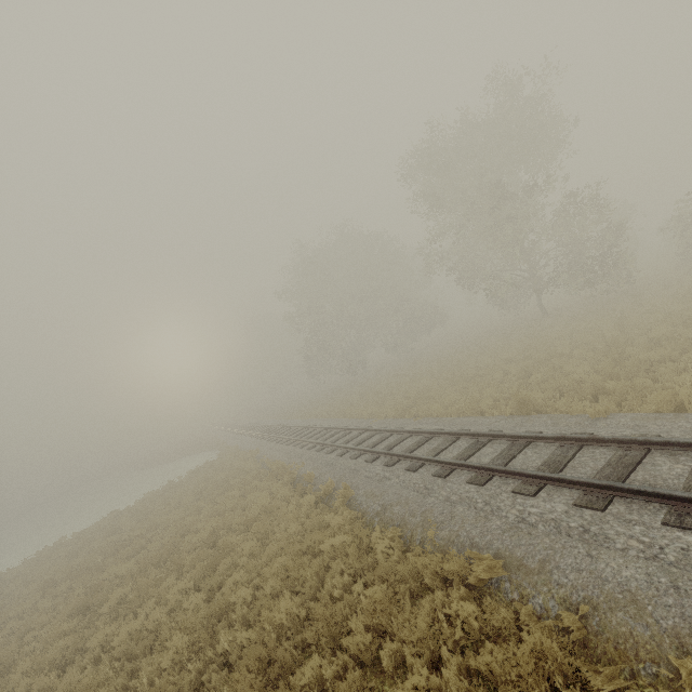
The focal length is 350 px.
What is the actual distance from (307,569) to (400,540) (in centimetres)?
216

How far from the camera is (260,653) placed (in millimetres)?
5906

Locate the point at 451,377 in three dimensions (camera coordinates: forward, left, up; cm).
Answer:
(1948, -594, -180)

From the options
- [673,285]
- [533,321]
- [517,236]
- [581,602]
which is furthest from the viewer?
[533,321]

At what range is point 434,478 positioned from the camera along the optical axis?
8.99m

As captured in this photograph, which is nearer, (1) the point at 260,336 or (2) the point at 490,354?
(2) the point at 490,354

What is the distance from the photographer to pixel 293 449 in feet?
62.7

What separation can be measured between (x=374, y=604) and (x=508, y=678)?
96.3 inches

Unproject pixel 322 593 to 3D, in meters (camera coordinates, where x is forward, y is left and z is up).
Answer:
(7.22, 0.49, -5.16)

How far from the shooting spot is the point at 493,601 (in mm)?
5102

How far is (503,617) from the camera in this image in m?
5.00

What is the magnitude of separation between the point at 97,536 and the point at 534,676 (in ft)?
80.4

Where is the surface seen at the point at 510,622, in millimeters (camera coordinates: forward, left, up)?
(5004, -2385, -3995)

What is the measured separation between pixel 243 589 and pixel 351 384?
29.3 metres

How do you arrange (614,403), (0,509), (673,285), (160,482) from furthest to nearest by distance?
(0,509), (160,482), (673,285), (614,403)

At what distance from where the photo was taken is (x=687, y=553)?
4.39 meters

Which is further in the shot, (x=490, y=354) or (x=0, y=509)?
(x=0, y=509)

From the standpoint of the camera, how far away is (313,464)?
15305 millimetres

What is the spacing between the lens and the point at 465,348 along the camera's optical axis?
94.7ft

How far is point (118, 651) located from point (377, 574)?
21.4 feet

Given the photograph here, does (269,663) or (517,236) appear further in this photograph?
(517,236)
